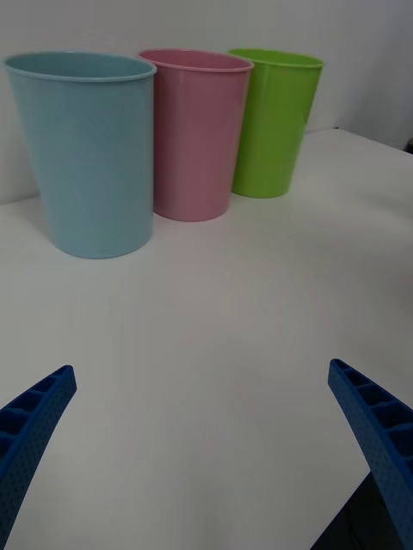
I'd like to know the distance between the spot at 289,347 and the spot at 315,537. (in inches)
It comes to 6.6 inches.

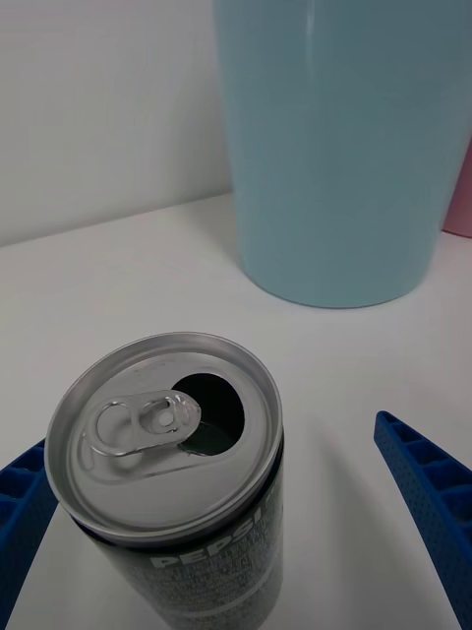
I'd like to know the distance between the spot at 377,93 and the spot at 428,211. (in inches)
It comes to 3.2 inches.

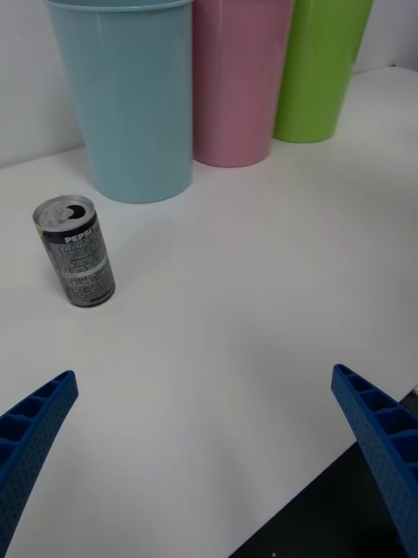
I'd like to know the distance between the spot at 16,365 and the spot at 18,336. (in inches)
It comes to 1.3 inches.

